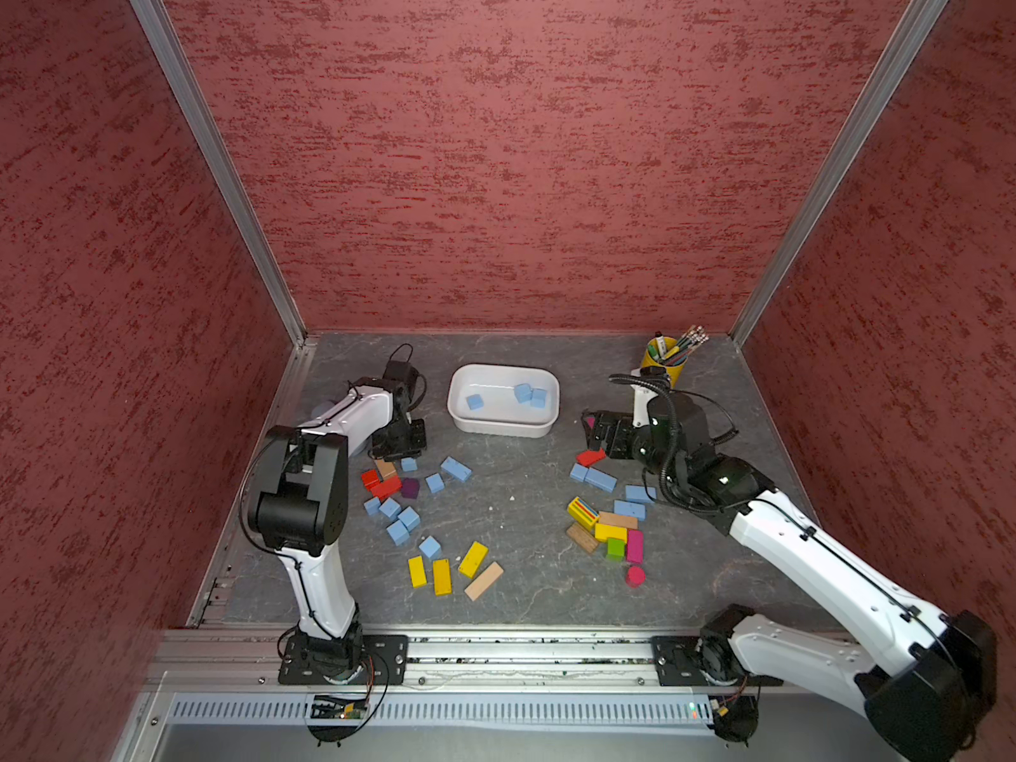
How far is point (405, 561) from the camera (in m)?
0.85
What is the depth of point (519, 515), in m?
0.92
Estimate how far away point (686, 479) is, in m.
0.57
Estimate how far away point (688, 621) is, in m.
0.80
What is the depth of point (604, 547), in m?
0.86
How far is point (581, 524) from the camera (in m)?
0.90
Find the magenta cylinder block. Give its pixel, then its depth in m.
(635, 576), 0.828 m
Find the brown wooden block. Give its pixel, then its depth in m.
(576, 531), 0.886 m
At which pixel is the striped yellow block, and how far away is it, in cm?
(580, 510), 89.9 cm
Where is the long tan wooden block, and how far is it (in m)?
(477, 587), 0.821 m
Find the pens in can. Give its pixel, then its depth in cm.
(675, 354), 101.7 cm
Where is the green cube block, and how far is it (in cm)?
(615, 551), 84.6 cm
